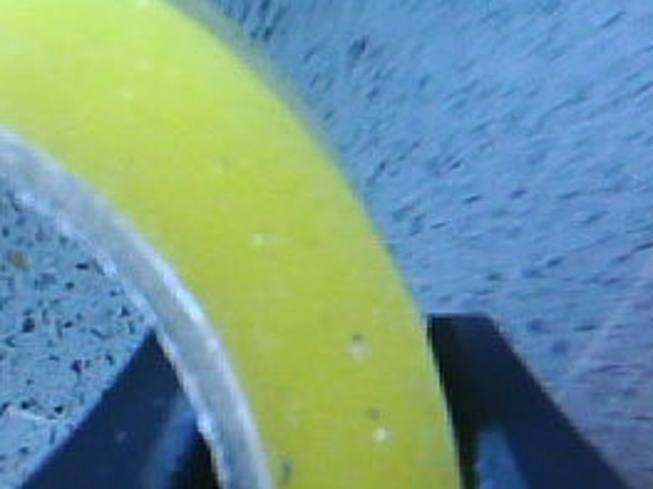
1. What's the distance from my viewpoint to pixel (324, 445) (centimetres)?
9.5
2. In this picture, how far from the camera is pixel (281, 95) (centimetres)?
9.5
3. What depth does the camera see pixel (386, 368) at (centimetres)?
9.6
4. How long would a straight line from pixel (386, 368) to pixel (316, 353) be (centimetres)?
0.6
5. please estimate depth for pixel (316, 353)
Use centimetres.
9.5
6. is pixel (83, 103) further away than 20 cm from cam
nope
